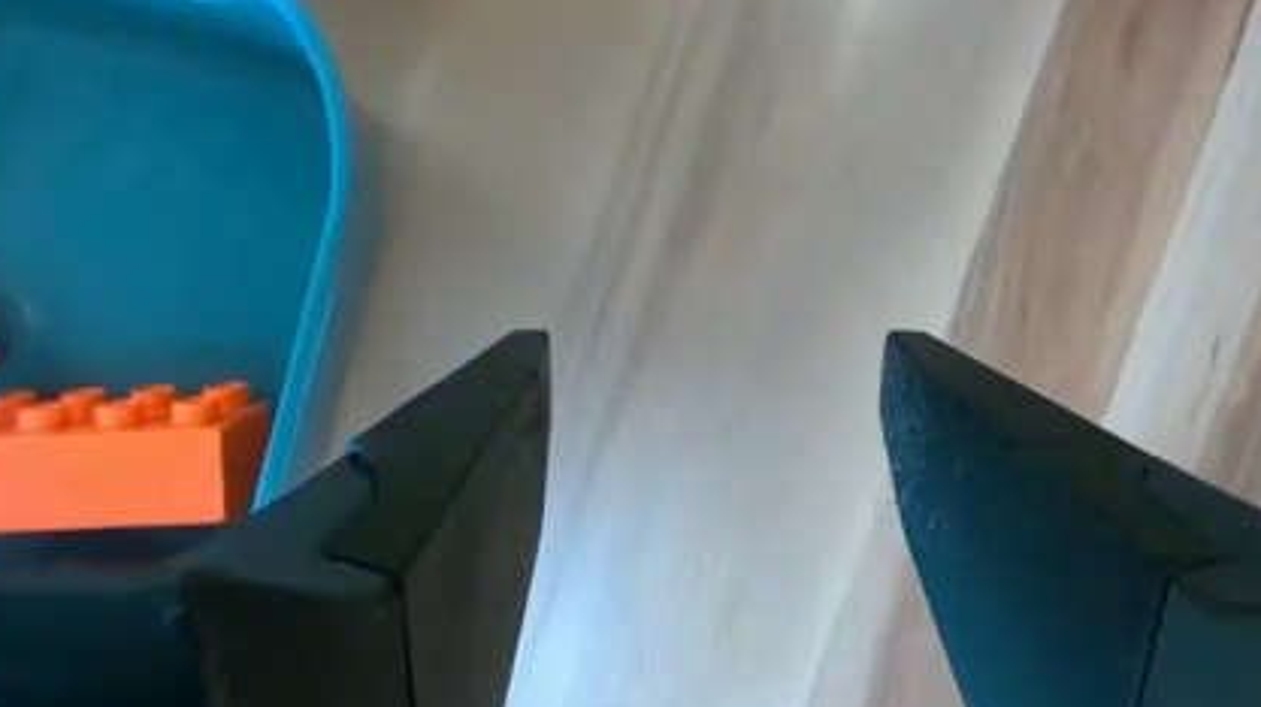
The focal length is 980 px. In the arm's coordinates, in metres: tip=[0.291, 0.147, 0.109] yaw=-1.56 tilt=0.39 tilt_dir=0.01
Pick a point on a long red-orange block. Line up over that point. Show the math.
Long red-orange block: at (80, 460)
Where the gripper would land: (687, 312)
Error right in the image: about -0.125 m
Error up in the image: about -0.028 m
Image right, in the arm's axes = (cos(yaw), sin(yaw)) = (cos(-1.56), sin(-1.56)) = (0.011, -1.000)
Image up, in the arm's axes = (-sin(yaw), cos(yaw)) = (1.000, 0.011)
Move = error right * image right + error up * image up = -0.125 * (0.011, -1.000) + (-0.028) * (1.000, 0.011) = (-0.029, 0.125) m
New position = tip + move = (0.291, 0.147) + (-0.029, 0.125) = (0.262, 0.272) m
Length of the move = sqrt((-0.029)^2 + 0.125^2) = 0.128 m
Lined up to begin with (within 0.02 m)? 0.128 >= 0.02, so no
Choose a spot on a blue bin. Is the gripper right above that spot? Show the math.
Blue bin: at (107, 152)
Where the gripper would land: (687, 312)
Error right in the image: about -0.137 m
Error up in the image: about 0.038 m
Image right, in the arm's axes = (cos(yaw), sin(yaw)) = (cos(-1.56), sin(-1.56)) = (0.011, -1.000)
Image up, in the arm's axes = (-sin(yaw), cos(yaw)) = (1.000, 0.011)
Move = error right * image right + error up * image up = -0.137 * (0.011, -1.000) + 0.038 * (1.000, 0.011) = (0.036, 0.137) m
New position = tip + move = (0.291, 0.147) + (0.036, 0.137) = (0.327, 0.284) m
Length of the move = sqrt(0.036^2 + 0.137^2) = 0.142 m
Lined up (within 0.02 m)? 0.142 >= 0.02, so no
